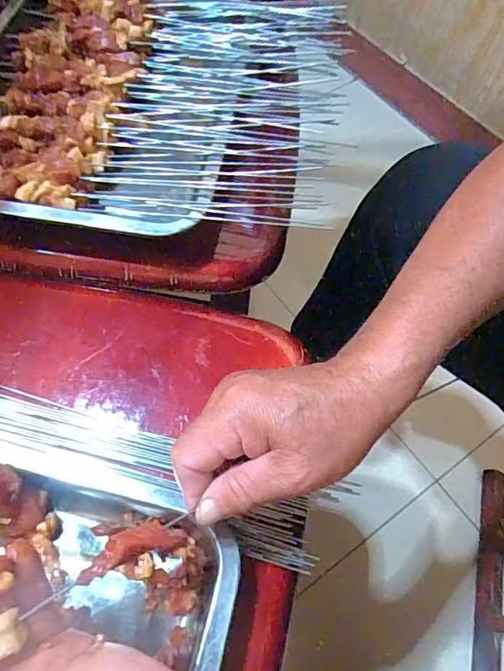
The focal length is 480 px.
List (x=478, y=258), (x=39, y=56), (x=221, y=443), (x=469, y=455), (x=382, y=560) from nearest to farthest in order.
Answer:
(x=221, y=443), (x=478, y=258), (x=39, y=56), (x=382, y=560), (x=469, y=455)

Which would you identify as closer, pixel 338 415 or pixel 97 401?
pixel 338 415

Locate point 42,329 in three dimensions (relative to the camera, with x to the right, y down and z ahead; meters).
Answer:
(-0.164, -0.004, 0.373)

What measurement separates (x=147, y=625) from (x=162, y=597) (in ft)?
0.056

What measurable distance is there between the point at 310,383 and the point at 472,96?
3.289ft

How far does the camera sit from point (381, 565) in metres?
0.695

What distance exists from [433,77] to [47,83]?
0.874 metres

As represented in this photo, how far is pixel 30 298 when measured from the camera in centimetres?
38.8

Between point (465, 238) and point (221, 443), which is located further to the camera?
point (465, 238)

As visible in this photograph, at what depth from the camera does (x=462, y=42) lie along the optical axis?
3.163 feet

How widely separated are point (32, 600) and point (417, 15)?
1212 millimetres

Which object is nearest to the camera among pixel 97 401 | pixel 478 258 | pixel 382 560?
pixel 478 258

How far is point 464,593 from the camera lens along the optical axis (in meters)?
0.665

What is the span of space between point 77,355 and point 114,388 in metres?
0.041

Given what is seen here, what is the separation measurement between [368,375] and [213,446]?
8.7 centimetres

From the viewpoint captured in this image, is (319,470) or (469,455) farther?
(469,455)

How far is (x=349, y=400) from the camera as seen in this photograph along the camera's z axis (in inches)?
9.58

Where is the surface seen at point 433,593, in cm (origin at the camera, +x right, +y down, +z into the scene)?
(25.3, 36.2, 68.1)

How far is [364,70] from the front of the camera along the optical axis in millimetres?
1131

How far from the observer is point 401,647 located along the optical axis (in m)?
0.652

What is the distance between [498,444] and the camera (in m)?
0.772

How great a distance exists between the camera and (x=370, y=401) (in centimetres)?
24.4

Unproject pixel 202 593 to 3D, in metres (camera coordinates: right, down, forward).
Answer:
(-0.030, 0.157, 0.290)
